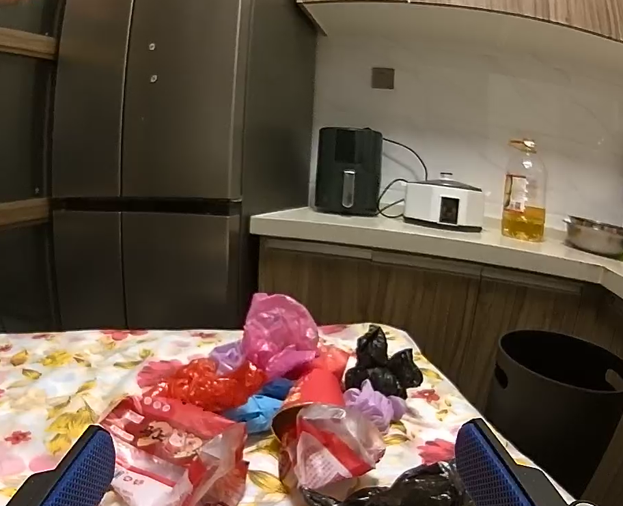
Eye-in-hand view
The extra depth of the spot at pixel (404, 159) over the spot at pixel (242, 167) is 18.9 inches.
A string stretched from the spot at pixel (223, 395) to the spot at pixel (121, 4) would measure 48.2 inches.
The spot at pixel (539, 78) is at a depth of 53.9 inches.
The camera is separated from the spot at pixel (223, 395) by 14.8 inches.
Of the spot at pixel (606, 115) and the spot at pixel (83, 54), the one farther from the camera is the spot at pixel (606, 115).
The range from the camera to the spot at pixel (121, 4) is 40.2 inches.
